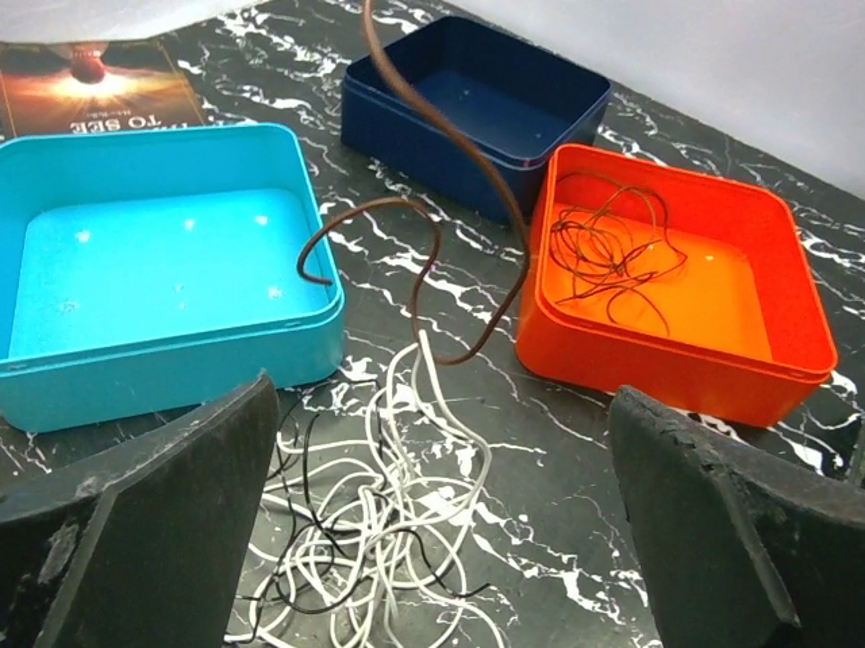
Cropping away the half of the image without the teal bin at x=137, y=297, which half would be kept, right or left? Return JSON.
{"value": "left"}
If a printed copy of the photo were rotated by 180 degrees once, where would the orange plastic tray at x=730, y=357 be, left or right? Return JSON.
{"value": "left"}
